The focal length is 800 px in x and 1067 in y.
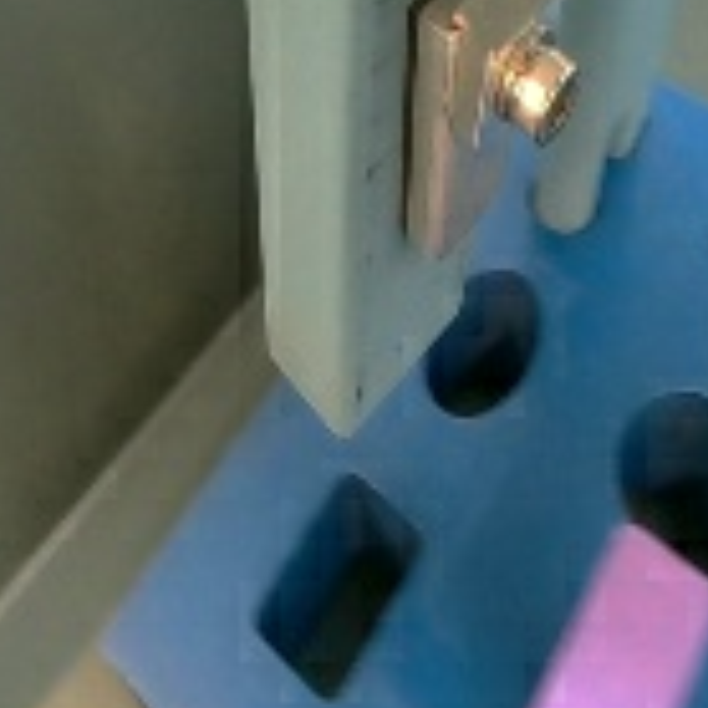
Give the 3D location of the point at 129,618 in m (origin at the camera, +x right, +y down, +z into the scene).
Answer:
(-0.059, 0.053, 0.213)

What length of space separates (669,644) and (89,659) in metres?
0.185

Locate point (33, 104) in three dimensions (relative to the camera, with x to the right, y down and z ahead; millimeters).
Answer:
(-98, -57, 237)

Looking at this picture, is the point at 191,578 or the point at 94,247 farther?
the point at 94,247

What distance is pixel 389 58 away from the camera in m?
0.113

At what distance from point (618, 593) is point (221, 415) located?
0.174 m

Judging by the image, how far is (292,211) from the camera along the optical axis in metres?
0.138

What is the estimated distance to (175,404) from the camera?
29.9 cm

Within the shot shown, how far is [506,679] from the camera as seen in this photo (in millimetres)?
200

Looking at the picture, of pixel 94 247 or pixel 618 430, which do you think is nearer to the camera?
pixel 618 430

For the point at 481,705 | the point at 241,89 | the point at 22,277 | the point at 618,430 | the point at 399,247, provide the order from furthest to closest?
the point at 241,89 → the point at 22,277 → the point at 618,430 → the point at 481,705 → the point at 399,247

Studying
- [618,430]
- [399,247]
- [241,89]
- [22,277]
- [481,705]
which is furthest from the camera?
[241,89]

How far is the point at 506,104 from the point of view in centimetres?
11.2

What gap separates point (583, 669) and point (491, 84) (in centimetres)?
8.5

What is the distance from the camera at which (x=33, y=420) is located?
0.864ft

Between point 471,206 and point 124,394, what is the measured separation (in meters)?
0.187

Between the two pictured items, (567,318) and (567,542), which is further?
(567,318)

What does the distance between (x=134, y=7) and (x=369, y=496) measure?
0.458 ft

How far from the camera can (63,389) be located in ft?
0.882

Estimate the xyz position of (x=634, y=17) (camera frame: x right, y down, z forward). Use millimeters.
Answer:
(77, -70, 215)

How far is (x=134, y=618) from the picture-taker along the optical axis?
21.3 cm

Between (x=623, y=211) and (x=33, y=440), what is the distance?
20.4 cm

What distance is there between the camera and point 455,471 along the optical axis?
22.5 centimetres
